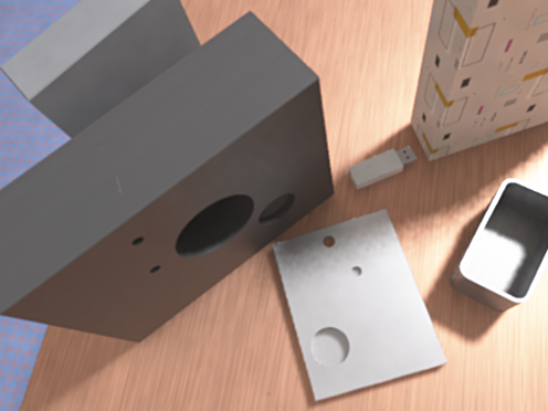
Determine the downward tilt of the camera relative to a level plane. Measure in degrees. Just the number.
66
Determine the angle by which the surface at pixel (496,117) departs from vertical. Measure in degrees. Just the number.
0
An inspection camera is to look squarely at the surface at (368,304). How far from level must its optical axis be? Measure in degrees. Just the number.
90
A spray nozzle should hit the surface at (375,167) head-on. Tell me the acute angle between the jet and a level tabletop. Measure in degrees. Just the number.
90
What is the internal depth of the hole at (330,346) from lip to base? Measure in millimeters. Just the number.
8
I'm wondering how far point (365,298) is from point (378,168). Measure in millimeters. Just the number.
97
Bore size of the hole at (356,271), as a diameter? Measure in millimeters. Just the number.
7
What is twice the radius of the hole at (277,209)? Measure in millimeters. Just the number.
30
